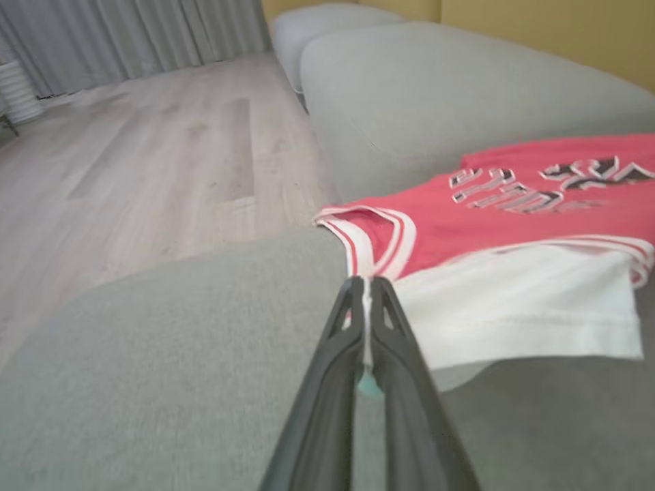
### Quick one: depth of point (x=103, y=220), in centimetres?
117.7 cm.

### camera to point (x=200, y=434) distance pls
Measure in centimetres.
18.1 cm.

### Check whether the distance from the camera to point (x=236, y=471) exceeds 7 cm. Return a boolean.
True

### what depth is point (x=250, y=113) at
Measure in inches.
71.5 in.

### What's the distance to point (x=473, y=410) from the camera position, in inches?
6.1 in.

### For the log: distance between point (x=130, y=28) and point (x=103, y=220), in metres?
2.542 m.

